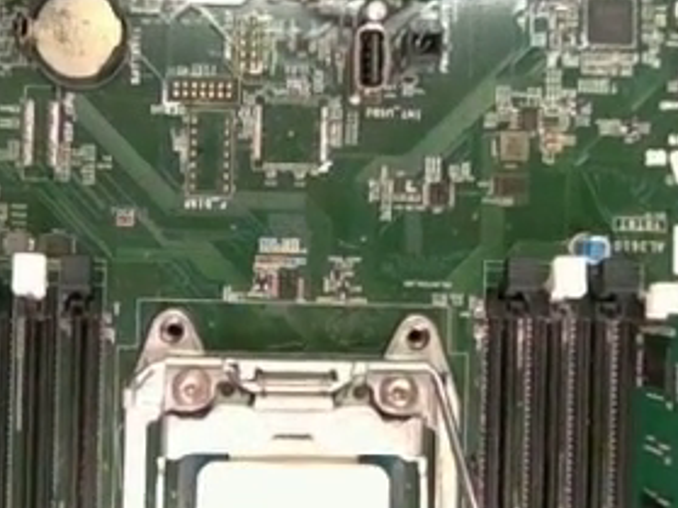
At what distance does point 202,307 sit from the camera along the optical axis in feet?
0.714

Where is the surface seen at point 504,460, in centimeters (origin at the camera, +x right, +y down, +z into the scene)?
(3.7, 4.7, 22.1)

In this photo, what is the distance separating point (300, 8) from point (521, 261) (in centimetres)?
7.6

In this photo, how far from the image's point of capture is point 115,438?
0.703ft

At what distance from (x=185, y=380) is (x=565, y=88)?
4.32 inches

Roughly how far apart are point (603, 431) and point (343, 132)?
0.089 metres

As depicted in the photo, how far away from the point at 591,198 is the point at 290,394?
0.083m

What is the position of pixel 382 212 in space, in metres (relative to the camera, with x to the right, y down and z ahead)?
(0.010, -0.009, 0.223)

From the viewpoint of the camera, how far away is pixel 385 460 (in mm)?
218

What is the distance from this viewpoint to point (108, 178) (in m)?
0.216

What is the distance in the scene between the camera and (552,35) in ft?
0.748

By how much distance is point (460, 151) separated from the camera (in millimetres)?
225

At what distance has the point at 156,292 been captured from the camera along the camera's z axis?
0.217 meters

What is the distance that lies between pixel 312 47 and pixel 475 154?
0.045 meters

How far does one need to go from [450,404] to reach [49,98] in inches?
4.50

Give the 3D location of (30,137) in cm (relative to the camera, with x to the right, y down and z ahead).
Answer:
(-7.0, -2.6, 21.4)

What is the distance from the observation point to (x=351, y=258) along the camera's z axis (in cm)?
22.2

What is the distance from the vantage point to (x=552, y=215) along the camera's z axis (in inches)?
8.93
